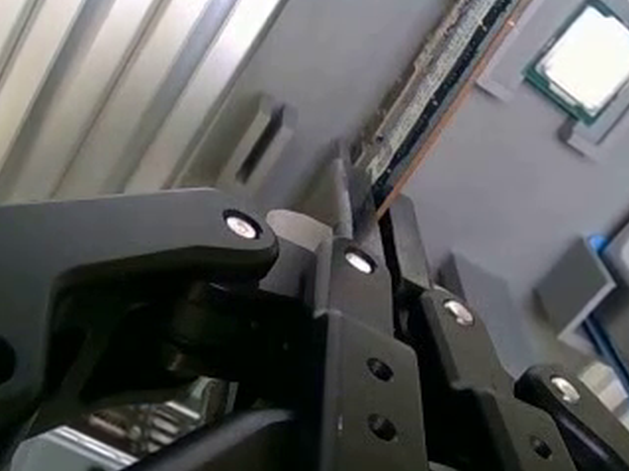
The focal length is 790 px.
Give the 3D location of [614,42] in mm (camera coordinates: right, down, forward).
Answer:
(112, -72, 289)

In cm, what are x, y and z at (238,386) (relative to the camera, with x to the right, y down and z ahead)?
(-1.1, 2.1, 10.9)

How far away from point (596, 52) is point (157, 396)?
0.24m

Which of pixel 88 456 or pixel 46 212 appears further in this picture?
pixel 88 456

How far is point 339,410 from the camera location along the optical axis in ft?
0.27

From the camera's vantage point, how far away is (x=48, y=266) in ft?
0.27

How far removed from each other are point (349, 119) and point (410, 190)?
4.1 cm

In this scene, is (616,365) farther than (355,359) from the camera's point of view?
Yes

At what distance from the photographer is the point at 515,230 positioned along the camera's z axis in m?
0.34

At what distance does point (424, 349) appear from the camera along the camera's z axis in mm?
115

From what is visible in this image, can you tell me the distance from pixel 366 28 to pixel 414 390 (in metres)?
0.23

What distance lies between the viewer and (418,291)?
0.13 m

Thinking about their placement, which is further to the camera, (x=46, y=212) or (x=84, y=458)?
(x=84, y=458)

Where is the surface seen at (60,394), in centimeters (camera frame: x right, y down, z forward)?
(-2.9, 1.8, 9.1)

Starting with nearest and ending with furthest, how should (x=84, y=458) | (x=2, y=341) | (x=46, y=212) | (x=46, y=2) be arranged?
(x=2, y=341) → (x=46, y=212) → (x=46, y=2) → (x=84, y=458)

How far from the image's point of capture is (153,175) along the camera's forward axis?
13.08 inches

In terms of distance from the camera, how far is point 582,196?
1.091 feet

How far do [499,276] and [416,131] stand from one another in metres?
0.22

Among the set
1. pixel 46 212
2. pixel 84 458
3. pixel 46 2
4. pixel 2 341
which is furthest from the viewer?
pixel 84 458

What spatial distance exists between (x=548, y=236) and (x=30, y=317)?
297 millimetres

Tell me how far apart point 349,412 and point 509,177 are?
0.26 m

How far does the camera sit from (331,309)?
0.329 feet

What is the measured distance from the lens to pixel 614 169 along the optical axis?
326mm
